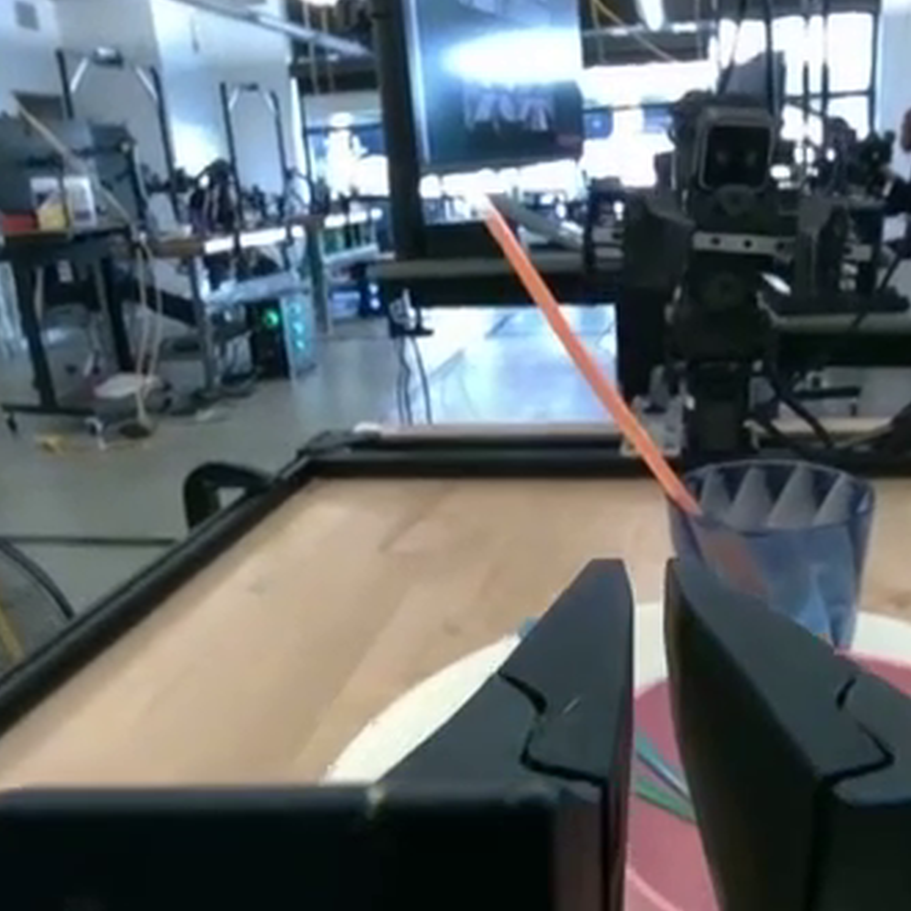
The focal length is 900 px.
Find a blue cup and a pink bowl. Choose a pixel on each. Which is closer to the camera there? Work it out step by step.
Blue cup: at (777, 535), depth ≈ 35.3 cm
Pink bowl: at (653, 882), depth ≈ 23.7 cm
Comparison: 23.7 < 35.3
Answer: pink bowl
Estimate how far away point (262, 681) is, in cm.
47.7
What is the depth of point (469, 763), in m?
0.060
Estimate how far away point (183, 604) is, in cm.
57.3
